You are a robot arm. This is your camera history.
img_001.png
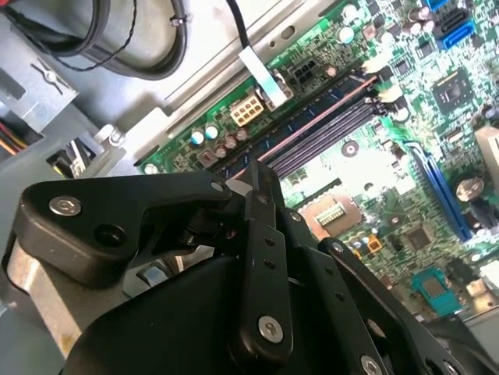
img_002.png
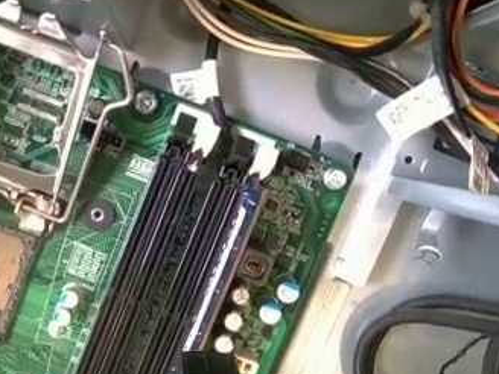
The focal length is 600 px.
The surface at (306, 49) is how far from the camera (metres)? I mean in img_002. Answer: Maybe 0.213 meters.
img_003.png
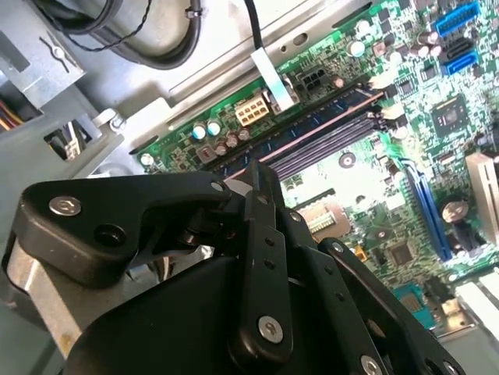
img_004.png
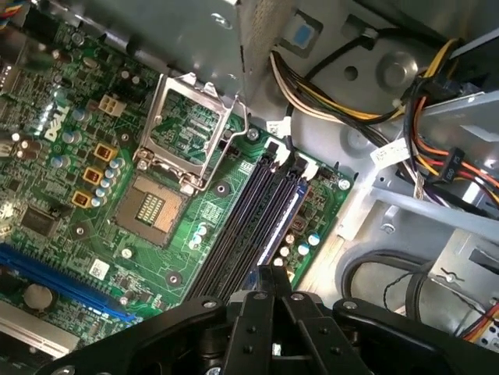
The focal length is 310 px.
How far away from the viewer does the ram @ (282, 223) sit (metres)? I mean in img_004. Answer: Roughly 0.204 meters from the viewpoint.
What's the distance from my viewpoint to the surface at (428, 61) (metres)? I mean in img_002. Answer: I'd estimate 0.227 meters.
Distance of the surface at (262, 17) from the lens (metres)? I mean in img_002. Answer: Somewhere near 0.209 meters.
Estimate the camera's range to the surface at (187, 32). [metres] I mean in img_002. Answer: It's about 0.219 meters away.
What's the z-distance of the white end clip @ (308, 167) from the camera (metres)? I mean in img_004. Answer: 0.196 meters.
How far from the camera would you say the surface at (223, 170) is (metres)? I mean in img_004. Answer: Approximately 0.214 meters.
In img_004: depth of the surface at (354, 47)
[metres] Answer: It's roughly 0.213 meters from the lens.
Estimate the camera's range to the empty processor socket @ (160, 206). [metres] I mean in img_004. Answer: Looks like 0.217 meters.
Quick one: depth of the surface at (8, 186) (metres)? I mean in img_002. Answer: Around 0.198 meters.
